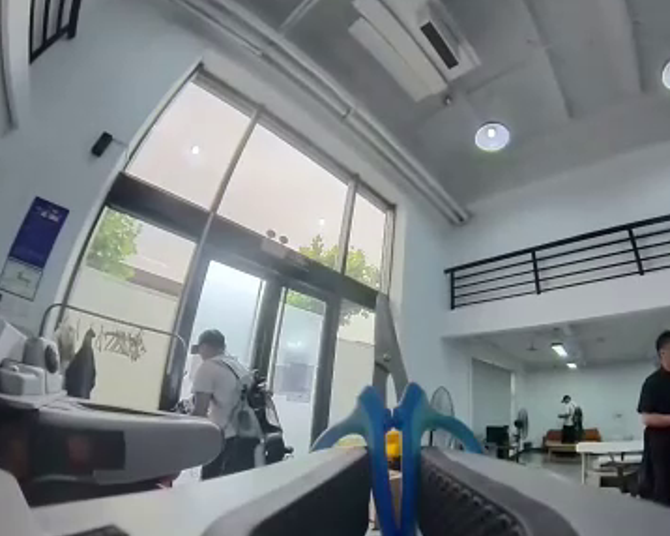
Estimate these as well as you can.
Q: Find the distance between the surface at (483,115) and the camera. Tell me briefly.
A: Somewhere near 4.21m.
Q: Could you tell me how far apart the surface at (392,137) and the surface at (364,321) really are? Tell me briefly.
A: It comes to 2.61m.
Q: Depth reading at the surface at (568,426)? Tell me briefly.
A: About 4.09m from the camera.
